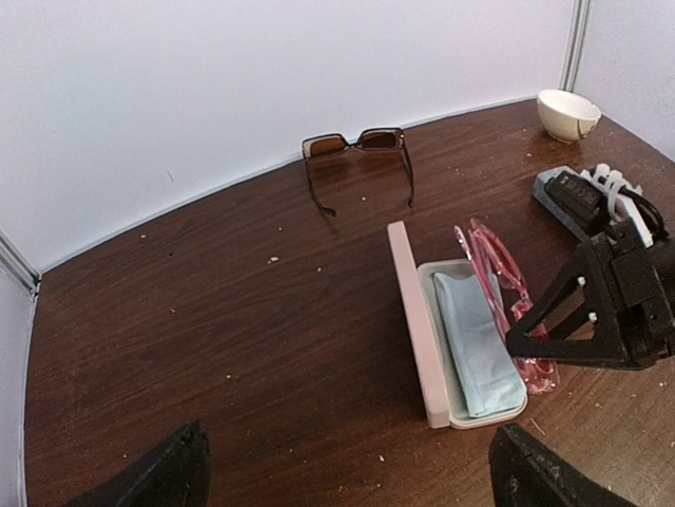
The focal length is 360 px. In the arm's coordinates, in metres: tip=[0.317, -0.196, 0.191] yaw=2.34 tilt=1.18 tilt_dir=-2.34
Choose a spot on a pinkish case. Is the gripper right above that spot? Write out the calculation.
Pinkish case: pixel (441, 388)
Going straight down, the gripper lands at: (369, 500)
Gap right in the image ≈ 0.046 m
Gap up in the image ≈ 0.056 m
Image right, in the arm's axes = (cos(yaw), sin(yaw)) = (cos(2.34), sin(2.34)) = (-0.696, 0.718)
Image up, in the arm's axes = (-sin(yaw), cos(yaw)) = (-0.718, -0.696)
Move = gap right * image right + gap up * image up = 0.046 * (-0.696, 0.718) + 0.056 * (-0.718, -0.696) = (-0.072, -0.006) m
Target = tip + move = (0.317, -0.196) + (-0.072, -0.006) = (0.245, -0.202) m
Distance to move = sqrt((-0.072)^2 + (-0.006)^2) = 0.072 m
Lined up (within 0.02 m)? 0.072 >= 0.02, so no
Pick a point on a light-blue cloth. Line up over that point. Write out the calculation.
Light-blue cloth: pixel (493, 386)
Going straight down, the gripper lands at: (369, 500)
Gap right in the image ≈ 0.104 m
Gap up in the image ≈ 0.083 m
Image right, in the arm's axes = (cos(yaw), sin(yaw)) = (cos(2.34), sin(2.34)) = (-0.696, 0.718)
Image up, in the arm's axes = (-sin(yaw), cos(yaw)) = (-0.718, -0.696)
Move = gap right * image right + gap up * image up = 0.104 * (-0.696, 0.718) + 0.083 * (-0.718, -0.696) = (-0.132, 0.017) m
Target = tip + move = (0.317, -0.196) + (-0.132, 0.017) = (0.185, -0.179) m
Distance to move = sqrt((-0.132)^2 + 0.017^2) = 0.133 m
Lined up to begin with (within 0.02 m)? 0.133 >= 0.02, so no
